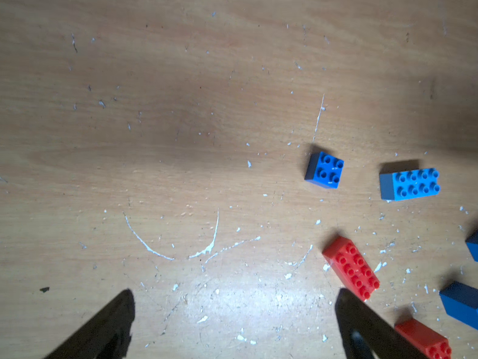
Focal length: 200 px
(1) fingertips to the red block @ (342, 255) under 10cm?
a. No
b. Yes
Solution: a. No
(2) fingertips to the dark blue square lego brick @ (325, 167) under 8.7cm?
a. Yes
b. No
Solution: b. No
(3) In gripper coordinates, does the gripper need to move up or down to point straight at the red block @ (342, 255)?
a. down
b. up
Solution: a. down
